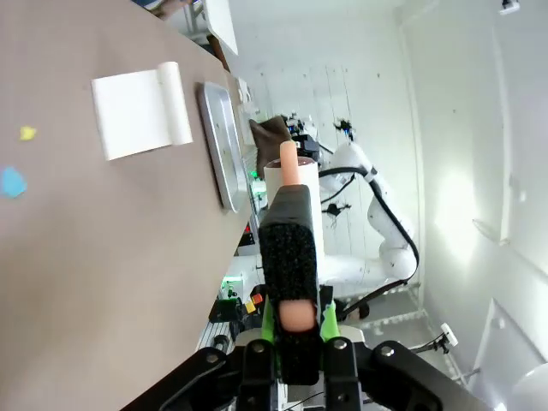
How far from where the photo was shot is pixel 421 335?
3.434 metres

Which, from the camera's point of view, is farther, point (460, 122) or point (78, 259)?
point (460, 122)

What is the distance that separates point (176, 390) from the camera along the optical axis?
0.250ft

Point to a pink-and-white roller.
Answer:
(291, 183)

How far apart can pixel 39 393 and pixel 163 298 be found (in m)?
0.261

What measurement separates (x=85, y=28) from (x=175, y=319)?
431 mm

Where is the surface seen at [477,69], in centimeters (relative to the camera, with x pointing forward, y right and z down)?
(208.9, 175.9, -121.6)

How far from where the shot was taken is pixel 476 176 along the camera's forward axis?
2501 mm

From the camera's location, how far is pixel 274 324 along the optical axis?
0.342 ft

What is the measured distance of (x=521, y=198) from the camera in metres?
1.846

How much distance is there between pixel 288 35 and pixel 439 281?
12.303 ft

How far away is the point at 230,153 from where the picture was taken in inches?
39.85

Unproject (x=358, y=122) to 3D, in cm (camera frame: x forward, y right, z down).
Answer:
(388.0, 110.8, -114.9)

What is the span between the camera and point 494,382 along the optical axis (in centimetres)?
214.8

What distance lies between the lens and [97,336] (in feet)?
0.857

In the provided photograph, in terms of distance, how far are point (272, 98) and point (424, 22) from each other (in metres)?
2.142

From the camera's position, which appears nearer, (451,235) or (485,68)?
(485,68)

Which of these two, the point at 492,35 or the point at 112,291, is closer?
the point at 112,291
